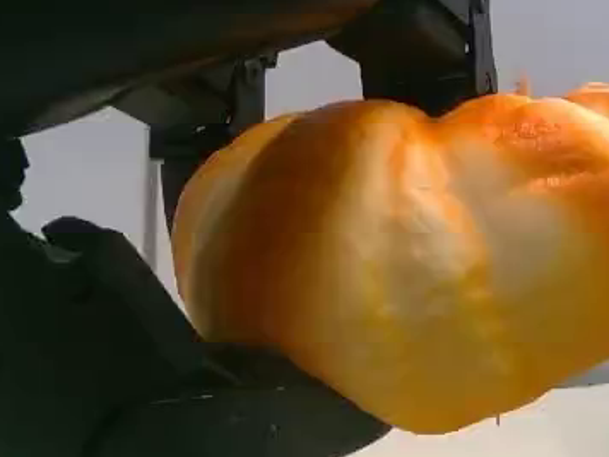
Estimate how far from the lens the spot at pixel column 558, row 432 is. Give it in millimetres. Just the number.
393
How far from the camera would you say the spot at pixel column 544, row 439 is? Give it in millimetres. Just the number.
388
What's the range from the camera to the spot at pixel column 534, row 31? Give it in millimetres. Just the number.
367
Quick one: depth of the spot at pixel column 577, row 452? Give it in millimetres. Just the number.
373
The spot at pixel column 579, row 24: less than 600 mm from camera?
Yes
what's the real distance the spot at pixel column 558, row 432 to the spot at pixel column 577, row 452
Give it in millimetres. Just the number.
22
